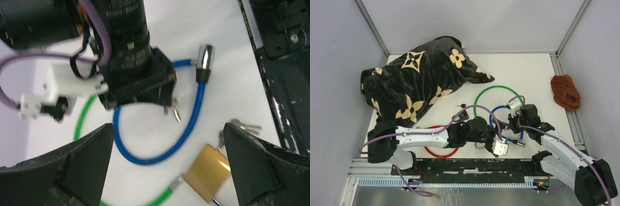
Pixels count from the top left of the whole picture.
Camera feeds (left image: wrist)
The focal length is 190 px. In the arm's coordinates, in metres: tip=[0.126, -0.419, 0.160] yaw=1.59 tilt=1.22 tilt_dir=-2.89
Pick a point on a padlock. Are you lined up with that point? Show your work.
Padlock: pixel (207, 172)
Where the gripper would land if lowered straight down: (224, 138)
Error right in the picture: about -0.023 m
Error up in the picture: about -0.047 m
Picture right, in the arm's axes = (cos(yaw), sin(yaw)) = (cos(1.59), sin(1.59)) = (-0.019, 1.000)
Picture up, in the arm's axes = (-sin(yaw), cos(yaw)) = (-1.000, -0.019)
Move = error right * picture right + error up * picture up = -0.023 * (-0.019, 1.000) + (-0.047) * (-1.000, -0.019) = (0.047, -0.022) m
Target = tip + move = (0.126, -0.419) + (0.047, -0.022) = (0.173, -0.441) m
Distance to move = sqrt(0.047^2 + (-0.022)^2) = 0.052 m
Lined up (within 0.02 m)? 0.052 >= 0.02, so no
